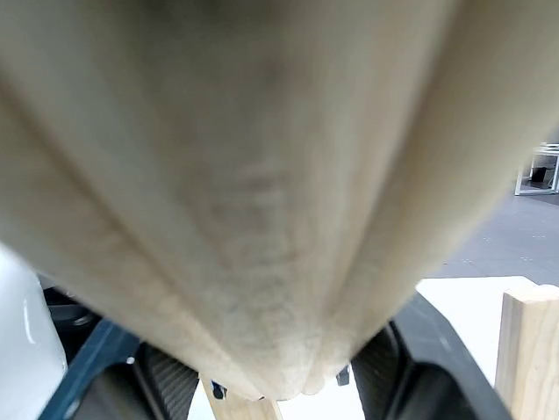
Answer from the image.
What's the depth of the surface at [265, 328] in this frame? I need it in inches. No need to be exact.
2 inches.
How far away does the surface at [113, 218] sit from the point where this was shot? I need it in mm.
42 millimetres.
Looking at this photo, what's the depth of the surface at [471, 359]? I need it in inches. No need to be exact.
2 inches.
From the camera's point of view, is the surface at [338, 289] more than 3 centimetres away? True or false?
True.
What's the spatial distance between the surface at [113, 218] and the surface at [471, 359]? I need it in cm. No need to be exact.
7 centimetres.
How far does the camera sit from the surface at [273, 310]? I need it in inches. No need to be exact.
2 inches.
